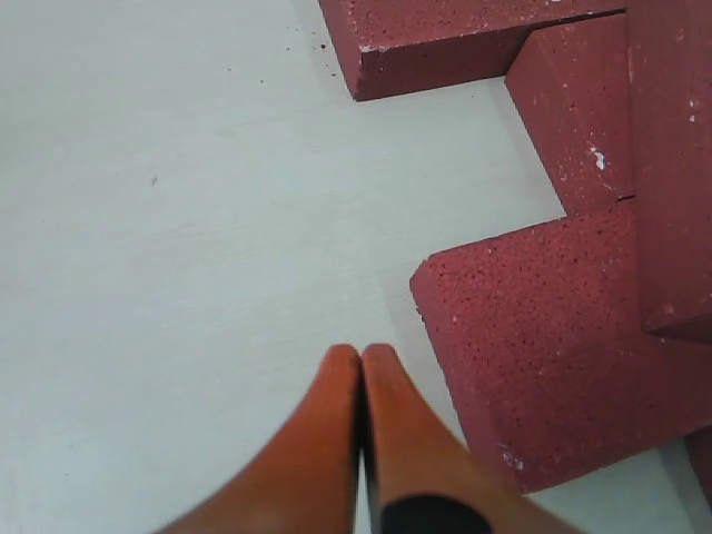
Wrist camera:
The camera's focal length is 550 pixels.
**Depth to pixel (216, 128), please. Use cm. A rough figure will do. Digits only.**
35

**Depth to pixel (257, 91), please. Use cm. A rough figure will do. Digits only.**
36

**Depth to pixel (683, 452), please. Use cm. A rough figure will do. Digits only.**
31

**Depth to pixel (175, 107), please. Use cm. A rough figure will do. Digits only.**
35

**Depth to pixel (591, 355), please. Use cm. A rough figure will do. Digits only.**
27

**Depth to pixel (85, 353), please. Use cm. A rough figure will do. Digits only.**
29

